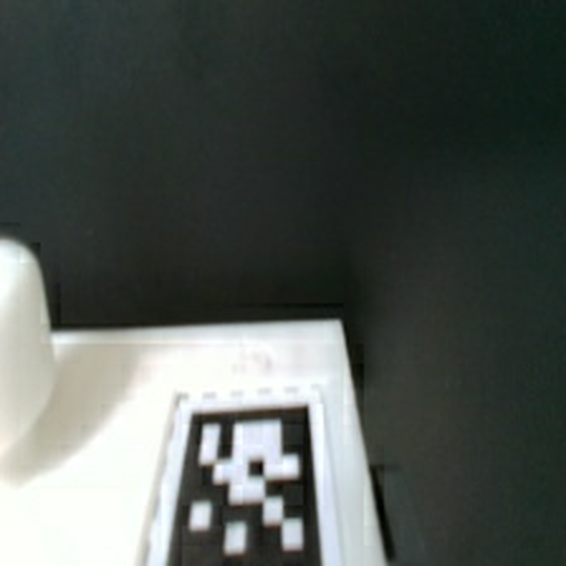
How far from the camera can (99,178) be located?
0.084 meters

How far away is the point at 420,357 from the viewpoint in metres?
0.095

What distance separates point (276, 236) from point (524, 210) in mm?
54

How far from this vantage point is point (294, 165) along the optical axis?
84 millimetres

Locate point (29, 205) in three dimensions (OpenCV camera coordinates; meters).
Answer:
(-0.055, -0.009, 0.085)

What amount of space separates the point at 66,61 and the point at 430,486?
10.0 centimetres

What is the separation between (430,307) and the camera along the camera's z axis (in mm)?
92

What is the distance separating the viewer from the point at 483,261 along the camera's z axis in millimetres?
90

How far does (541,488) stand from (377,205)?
64 millimetres

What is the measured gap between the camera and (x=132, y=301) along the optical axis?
0.296 feet

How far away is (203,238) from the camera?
0.087 metres

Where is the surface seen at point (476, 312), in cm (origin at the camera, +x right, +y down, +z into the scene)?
(4.4, 0.4, 9.3)

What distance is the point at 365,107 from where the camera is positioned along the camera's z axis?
0.268ft

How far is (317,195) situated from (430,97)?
0.026 metres

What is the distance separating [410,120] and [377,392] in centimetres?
3.7

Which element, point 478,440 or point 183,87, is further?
point 478,440

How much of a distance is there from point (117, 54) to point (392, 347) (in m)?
0.069

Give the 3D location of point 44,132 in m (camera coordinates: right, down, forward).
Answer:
(-0.049, -0.017, 0.082)

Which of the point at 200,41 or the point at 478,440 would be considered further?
the point at 478,440

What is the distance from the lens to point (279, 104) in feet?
0.266
